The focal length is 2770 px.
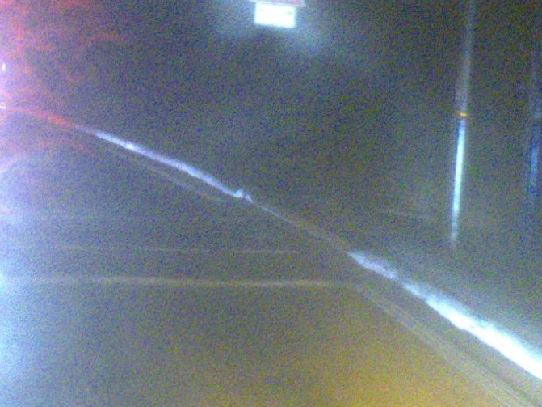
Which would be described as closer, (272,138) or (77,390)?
(77,390)

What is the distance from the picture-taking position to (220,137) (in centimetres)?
4095

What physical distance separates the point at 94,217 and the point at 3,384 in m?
28.1

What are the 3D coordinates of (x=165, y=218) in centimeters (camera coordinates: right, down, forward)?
(-155, 22, 4094)

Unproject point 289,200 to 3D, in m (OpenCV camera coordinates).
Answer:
(0.27, -0.04, 40.97)

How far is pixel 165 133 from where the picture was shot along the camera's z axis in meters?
41.0

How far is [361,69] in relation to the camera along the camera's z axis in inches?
1609

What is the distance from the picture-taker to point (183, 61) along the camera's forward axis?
40.9m

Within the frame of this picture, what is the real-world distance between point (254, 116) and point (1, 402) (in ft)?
94.4

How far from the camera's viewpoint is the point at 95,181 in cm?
4097

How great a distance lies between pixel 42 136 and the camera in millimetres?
40751

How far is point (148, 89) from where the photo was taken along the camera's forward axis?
134 ft

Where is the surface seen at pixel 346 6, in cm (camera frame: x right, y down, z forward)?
(111, -289, 4080)

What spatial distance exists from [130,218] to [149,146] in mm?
1088

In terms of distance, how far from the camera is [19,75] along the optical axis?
201 ft

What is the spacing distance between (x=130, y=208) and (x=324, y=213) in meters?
2.87

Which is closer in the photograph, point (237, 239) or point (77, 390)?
point (77, 390)

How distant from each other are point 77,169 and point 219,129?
7.14 feet

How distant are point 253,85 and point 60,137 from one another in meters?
2.96

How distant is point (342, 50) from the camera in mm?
40910
